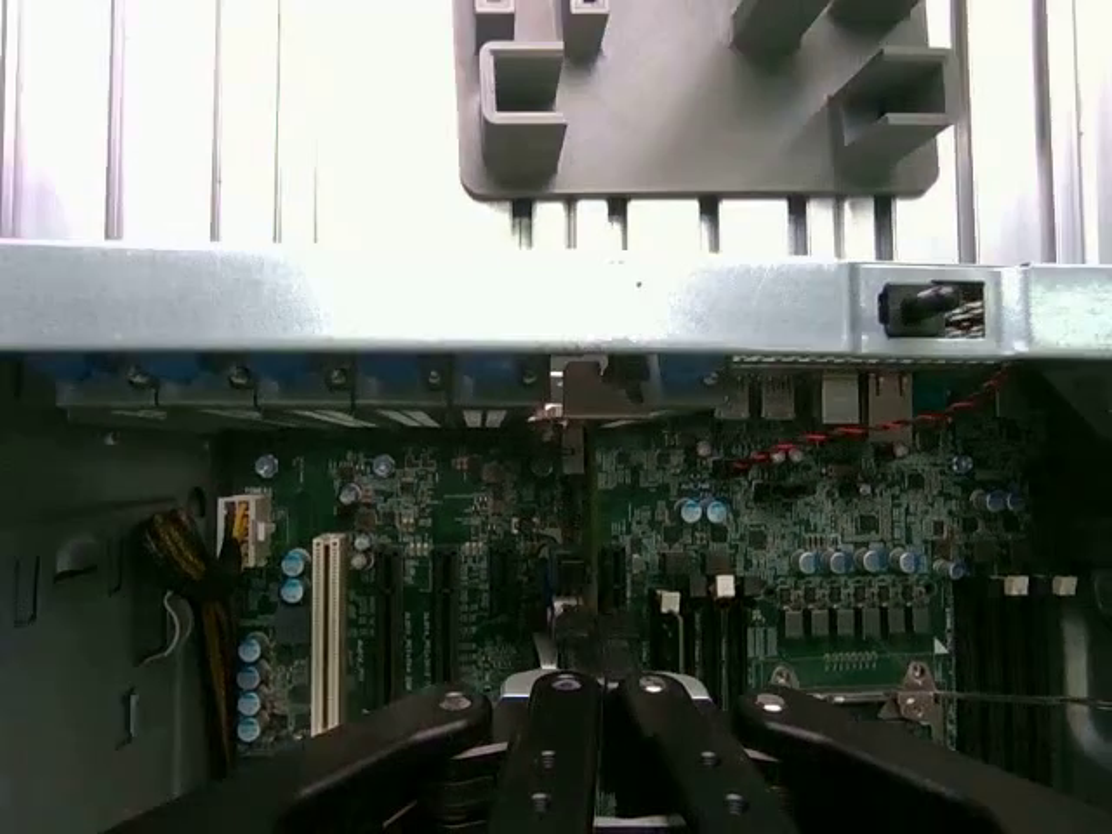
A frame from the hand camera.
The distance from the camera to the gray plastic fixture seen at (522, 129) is 10 in.
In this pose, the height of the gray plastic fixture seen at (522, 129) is 2 in.
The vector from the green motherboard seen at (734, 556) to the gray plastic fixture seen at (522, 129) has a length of 7 in.
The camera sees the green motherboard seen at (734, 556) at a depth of 10 in.
